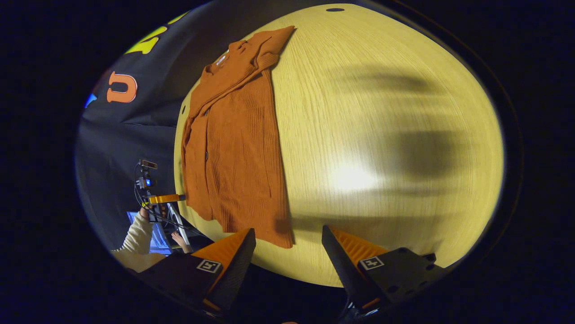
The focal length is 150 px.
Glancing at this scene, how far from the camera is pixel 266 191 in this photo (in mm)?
191

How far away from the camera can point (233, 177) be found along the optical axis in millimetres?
232

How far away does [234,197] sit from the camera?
23.2 centimetres

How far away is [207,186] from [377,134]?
0.331 m

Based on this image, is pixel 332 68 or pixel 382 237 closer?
pixel 382 237

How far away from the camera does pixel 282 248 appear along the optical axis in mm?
177

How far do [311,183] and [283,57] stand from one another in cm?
24.6

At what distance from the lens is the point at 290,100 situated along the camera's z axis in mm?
176

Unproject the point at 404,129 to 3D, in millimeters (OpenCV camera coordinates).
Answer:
(108, -38, 98)

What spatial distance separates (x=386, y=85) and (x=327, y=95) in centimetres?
7.3

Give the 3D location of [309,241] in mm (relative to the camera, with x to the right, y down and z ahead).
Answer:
(26, 106, 153)

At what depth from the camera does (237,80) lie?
22.1 cm

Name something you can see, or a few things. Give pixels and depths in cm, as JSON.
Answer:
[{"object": "table", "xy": [382, 135], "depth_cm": 11.2}, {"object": "shirt", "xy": [238, 144], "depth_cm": 22.7}]

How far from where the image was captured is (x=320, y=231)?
5.77 inches

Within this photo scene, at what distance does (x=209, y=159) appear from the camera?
0.281 m

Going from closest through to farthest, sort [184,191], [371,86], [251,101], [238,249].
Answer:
[238,249], [371,86], [251,101], [184,191]

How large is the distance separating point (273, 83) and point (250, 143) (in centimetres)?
11.6

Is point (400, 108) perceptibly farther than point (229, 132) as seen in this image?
No
